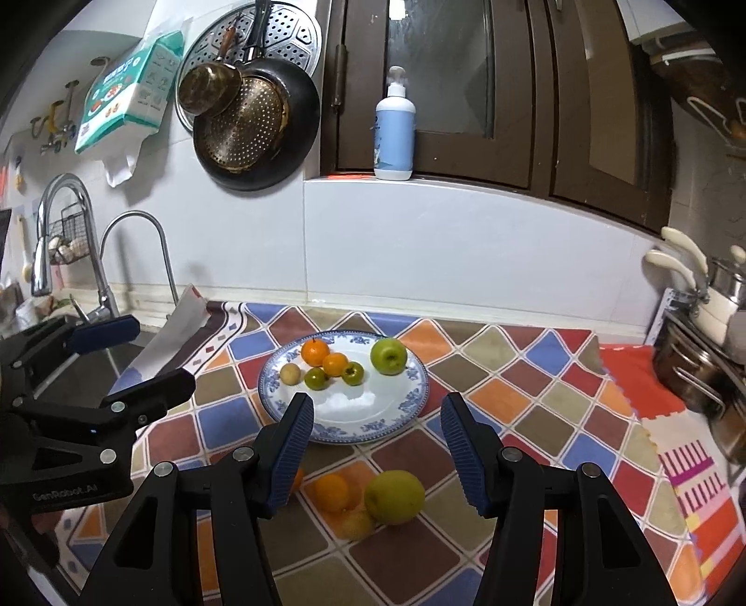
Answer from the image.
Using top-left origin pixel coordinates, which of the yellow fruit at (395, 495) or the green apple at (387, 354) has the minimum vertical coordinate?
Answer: The green apple.
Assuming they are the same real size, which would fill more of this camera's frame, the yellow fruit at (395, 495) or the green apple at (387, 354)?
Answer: The yellow fruit.
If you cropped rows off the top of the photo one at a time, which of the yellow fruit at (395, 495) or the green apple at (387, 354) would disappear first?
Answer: The green apple.
